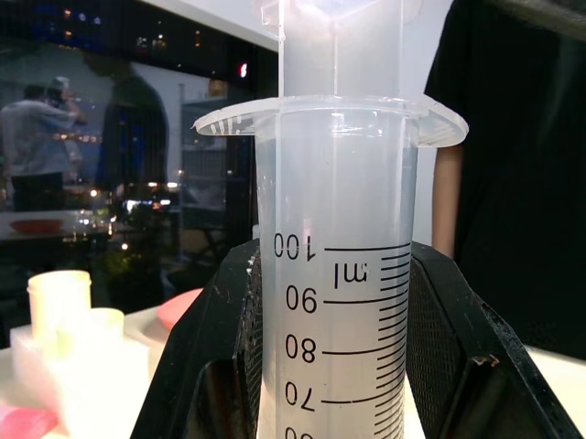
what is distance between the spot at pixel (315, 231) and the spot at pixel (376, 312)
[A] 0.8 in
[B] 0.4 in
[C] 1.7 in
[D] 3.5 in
A
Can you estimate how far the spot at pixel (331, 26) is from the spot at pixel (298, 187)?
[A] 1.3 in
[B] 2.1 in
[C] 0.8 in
A
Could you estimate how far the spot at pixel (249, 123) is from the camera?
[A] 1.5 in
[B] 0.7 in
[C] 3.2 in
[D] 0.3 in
C
